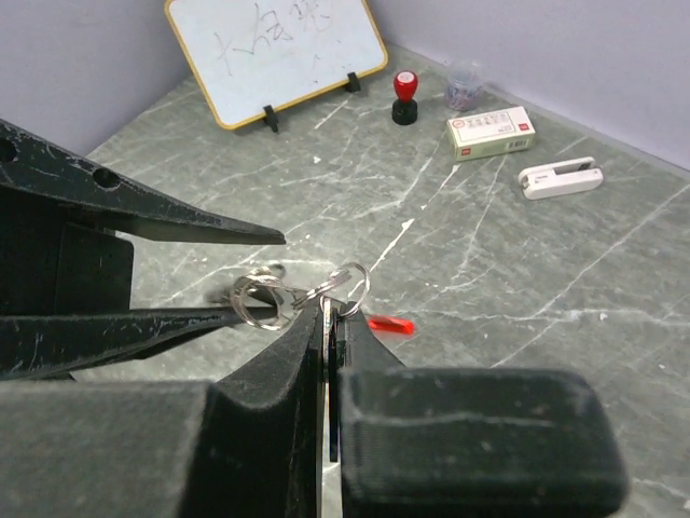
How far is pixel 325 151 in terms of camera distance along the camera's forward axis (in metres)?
0.65

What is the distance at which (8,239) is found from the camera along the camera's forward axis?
5.80 inches

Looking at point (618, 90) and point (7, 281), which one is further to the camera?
point (618, 90)

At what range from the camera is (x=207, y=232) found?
0.614 feet

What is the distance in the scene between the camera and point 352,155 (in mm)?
642

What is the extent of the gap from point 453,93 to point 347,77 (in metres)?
0.17

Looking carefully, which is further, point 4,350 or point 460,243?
point 460,243

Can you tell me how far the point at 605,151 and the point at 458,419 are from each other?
2.285ft

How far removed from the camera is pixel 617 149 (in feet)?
2.00

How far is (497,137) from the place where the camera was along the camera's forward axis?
58.9cm

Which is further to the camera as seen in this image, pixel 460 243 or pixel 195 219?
pixel 460 243

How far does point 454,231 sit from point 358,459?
554 millimetres

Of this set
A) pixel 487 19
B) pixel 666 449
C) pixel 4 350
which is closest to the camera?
pixel 4 350

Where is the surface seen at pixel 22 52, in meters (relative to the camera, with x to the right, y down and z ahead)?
(-0.449, -0.276, 0.569)

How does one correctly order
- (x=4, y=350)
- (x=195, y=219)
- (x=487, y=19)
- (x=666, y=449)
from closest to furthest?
(x=4, y=350) → (x=195, y=219) → (x=666, y=449) → (x=487, y=19)

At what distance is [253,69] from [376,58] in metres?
0.20

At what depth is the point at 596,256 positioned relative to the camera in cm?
53.2

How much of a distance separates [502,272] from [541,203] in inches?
4.83

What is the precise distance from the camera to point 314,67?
0.68 metres

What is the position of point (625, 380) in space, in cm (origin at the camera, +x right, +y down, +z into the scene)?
(29.9, 13.6, 46.0)

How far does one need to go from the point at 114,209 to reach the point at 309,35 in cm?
61.1

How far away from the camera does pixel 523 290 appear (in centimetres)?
51.8

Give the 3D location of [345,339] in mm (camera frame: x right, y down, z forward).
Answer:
(-2, 21, 107)
